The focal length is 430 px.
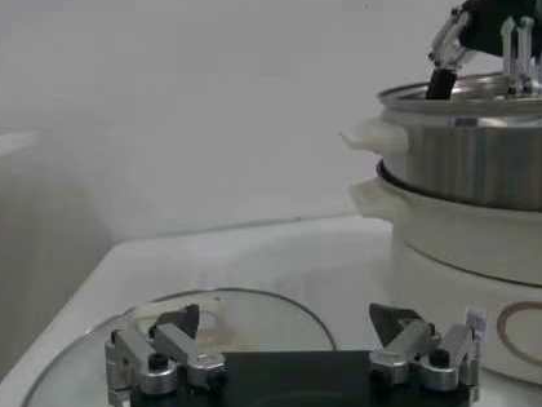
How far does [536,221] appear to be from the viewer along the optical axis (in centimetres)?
28.1

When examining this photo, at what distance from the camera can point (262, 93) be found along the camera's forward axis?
67.5 centimetres

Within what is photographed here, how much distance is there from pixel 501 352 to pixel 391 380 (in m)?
0.215

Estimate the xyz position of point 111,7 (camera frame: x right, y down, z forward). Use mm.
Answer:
(-238, -292, 630)

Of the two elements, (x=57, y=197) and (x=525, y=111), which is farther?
(x=57, y=197)

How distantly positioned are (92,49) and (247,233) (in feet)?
1.225

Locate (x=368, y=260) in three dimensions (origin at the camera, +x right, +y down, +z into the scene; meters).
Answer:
(0.129, 0.075, 0.563)

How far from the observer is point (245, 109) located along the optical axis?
0.681 metres

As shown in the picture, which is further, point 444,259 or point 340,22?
point 340,22

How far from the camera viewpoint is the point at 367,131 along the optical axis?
1.215 ft

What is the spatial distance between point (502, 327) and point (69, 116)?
65.5cm

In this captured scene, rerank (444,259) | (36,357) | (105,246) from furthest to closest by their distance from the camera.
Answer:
(105,246)
(36,357)
(444,259)

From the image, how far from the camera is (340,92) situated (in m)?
0.679

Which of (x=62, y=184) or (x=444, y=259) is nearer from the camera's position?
(x=444, y=259)

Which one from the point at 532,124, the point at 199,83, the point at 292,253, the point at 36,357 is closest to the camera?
the point at 532,124

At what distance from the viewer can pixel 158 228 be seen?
2.405 feet

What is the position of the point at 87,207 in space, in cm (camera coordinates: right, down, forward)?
(-31.5, 0.7, 71.8)

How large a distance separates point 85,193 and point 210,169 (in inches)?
8.55

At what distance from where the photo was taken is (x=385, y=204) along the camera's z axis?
0.372 metres

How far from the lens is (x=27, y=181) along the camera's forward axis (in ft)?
2.302

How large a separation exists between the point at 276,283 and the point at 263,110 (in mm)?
292

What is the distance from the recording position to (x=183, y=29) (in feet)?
2.108

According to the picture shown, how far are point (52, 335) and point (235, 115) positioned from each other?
40.7 cm
